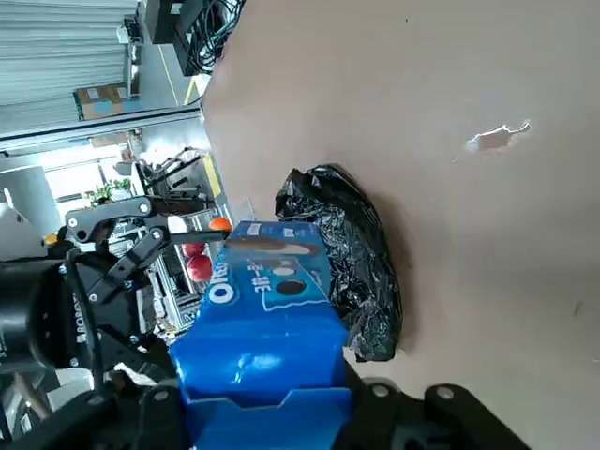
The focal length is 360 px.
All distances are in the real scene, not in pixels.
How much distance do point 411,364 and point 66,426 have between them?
0.655 metres

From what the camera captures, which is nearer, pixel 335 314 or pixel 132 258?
pixel 335 314

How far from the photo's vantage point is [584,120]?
0.335 meters

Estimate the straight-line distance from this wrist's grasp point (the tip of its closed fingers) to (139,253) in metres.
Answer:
0.142

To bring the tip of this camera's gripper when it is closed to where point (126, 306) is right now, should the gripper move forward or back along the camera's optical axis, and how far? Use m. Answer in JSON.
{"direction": "forward", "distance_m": 0.094}

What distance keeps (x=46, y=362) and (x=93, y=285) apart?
5.4 centimetres

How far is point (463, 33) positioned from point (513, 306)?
1.086 feet

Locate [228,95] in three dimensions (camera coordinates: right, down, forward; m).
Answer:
(-0.209, -0.379, 1.041)

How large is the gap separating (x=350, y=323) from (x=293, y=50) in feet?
1.781

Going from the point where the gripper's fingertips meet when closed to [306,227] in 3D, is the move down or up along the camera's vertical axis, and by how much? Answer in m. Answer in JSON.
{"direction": "up", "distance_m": 0.054}

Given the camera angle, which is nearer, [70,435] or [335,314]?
[70,435]

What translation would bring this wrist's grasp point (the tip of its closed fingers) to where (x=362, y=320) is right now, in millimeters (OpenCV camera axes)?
(120, 115, 504)

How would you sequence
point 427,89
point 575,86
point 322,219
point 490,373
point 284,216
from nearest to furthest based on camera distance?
point 575,86, point 427,89, point 490,373, point 322,219, point 284,216

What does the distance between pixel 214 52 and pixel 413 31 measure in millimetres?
714

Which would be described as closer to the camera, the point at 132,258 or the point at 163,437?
the point at 163,437

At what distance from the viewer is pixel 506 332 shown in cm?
46.9

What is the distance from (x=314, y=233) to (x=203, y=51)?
1005mm

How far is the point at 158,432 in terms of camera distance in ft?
0.280

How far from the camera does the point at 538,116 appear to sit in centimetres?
36.6

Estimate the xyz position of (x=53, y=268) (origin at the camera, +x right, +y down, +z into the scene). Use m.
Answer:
(-0.168, 0.028, 0.244)

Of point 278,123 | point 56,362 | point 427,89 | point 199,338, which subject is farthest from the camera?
point 278,123

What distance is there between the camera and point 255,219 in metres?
1.134

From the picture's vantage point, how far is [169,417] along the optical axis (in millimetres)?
95

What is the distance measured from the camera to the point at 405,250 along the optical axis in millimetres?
591

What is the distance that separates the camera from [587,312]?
0.379 metres

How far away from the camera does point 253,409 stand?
0.380ft

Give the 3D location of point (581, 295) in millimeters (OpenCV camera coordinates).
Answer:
(295, 73, 379)
